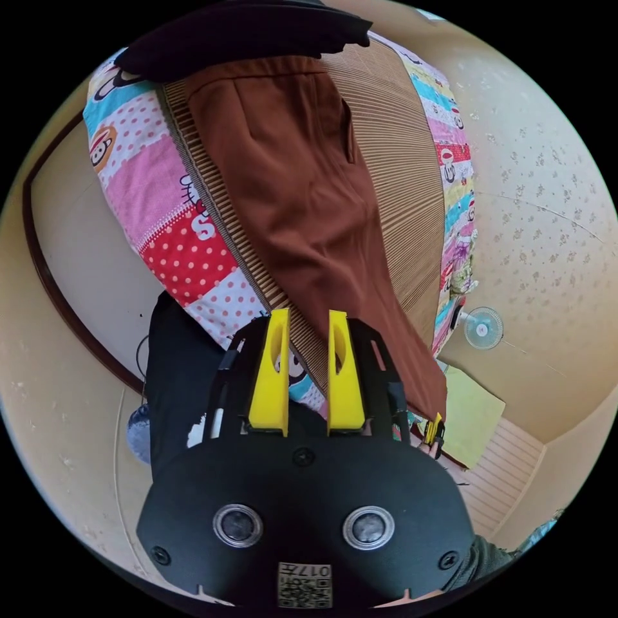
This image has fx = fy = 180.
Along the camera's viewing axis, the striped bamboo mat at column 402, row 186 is 36.3 centimeters out.
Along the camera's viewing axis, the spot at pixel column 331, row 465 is 4.4 centimeters out.
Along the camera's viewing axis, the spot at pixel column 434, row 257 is 60.7 centimeters out.
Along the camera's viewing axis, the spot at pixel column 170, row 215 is 16.2 centimeters out.
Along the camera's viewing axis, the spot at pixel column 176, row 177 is 14.5 centimeters out.
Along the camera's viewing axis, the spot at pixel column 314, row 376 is 42.1 centimeters out.
